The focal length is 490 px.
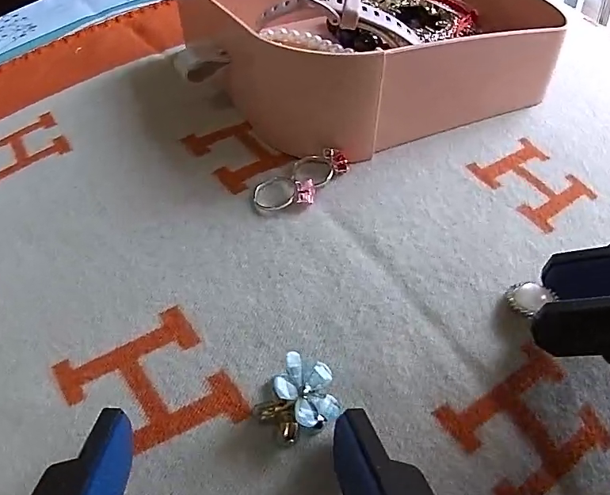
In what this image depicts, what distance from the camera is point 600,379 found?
136mm

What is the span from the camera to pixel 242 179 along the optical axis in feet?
0.611

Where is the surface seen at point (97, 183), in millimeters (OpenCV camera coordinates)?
(-84, -28, 186)

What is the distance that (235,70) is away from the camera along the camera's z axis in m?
0.194

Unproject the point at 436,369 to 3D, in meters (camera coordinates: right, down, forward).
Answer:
(0.040, 0.035, 0.138)

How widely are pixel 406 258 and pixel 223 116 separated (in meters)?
0.107

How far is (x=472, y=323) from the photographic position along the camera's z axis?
148 millimetres

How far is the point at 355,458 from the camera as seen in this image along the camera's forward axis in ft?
0.315

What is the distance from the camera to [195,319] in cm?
14.7

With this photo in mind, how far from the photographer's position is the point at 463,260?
0.538 feet

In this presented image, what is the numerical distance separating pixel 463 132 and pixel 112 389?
178mm

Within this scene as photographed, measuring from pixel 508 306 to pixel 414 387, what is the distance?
4.6 cm

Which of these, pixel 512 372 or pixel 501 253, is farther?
pixel 501 253

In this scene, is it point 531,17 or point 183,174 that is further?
point 531,17

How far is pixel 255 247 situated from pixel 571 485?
0.128 m

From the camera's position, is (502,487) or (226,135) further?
(226,135)

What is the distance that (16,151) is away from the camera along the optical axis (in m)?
0.202

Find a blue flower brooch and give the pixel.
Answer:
(303,390)
